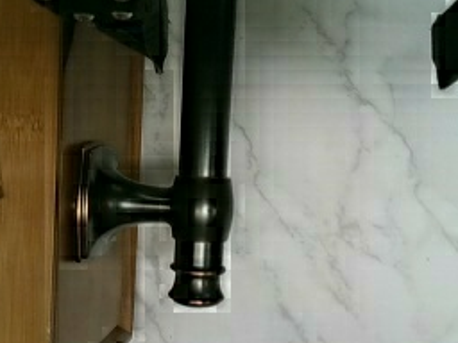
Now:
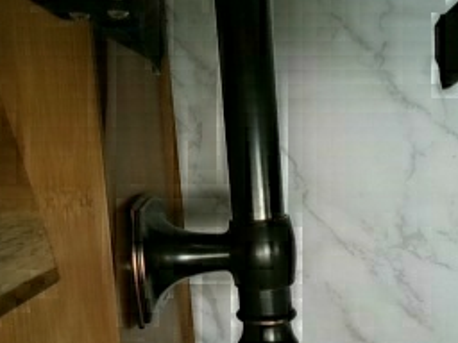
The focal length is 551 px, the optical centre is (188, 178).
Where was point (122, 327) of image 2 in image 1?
[59, 256]
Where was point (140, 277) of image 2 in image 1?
[82, 217]
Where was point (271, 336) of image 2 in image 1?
[198, 286]
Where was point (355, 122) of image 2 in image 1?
[310, 112]
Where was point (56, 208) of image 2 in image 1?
[9, 129]
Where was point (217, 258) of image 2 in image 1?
[158, 209]
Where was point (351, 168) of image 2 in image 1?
[302, 155]
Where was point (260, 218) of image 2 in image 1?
[203, 175]
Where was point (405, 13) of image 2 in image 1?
[369, 16]
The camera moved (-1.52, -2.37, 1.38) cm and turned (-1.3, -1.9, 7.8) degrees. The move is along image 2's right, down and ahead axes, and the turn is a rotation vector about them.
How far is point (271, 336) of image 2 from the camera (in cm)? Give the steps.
In image 1: (198, 286)
Lens distortion: small
With the camera's turn undone = (198, 286) rotated by (1.3, 1.9, -7.8) degrees = (230, 270)
Disparity in y = 270 - 336 = -66 px
Pixels from centre = 270 - 178 = 92 px
Depth = (focal length × move down - pixels from centre × move ahead) / disparity = (551 × (-2.37) - 92 × 1.38) / (-66) = (-1305.87 - 126.96) / (-66) = -1432.83 / (-66) = 21.7 cm
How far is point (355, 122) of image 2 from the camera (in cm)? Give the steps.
In image 1: (310, 112)
Lens distortion: small
With the camera's turn undone = (310, 112) rotated by (1.3, 1.9, -7.8) degrees = (319, 81)
Disparity in y = 81 - 122 = -41 px
Pixels from centre = 81 - 178 = -97 px
Depth = (focal length × move down - pixels from centre × move ahead) / disparity = (551 × (-2.37) - (-97) × 1.38) / (-41) = (-1305.87 - (-133.86)) / (-41) = -1172.01 / (-41) = 28.6 cm
